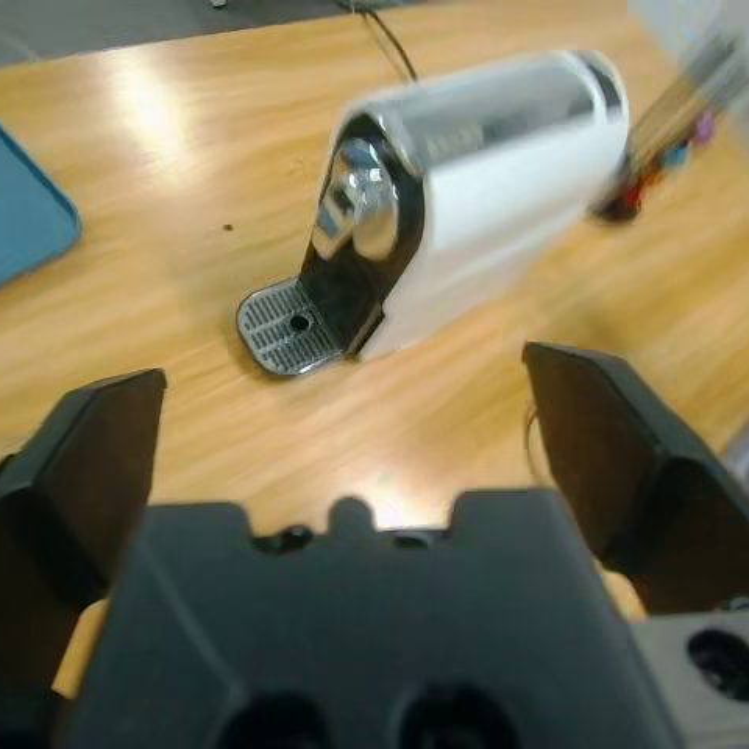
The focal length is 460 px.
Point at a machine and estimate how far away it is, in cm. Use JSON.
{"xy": [468, 203], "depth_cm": 26.3}
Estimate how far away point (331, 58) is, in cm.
55.4
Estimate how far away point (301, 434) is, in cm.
40.3
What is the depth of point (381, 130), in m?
0.254
